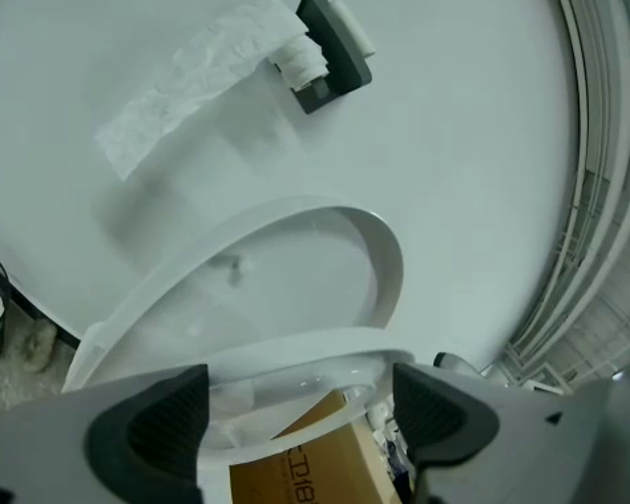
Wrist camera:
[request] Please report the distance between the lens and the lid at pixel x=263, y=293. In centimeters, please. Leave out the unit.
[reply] 23.0
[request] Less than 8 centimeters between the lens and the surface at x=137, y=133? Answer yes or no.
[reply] no
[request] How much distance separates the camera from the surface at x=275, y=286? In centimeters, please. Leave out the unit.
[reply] 23.4
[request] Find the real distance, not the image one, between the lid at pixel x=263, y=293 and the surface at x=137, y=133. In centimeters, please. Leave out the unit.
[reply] 25.1
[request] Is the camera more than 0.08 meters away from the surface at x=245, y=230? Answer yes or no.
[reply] yes
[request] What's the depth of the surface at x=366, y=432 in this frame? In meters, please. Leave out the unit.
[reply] 0.582
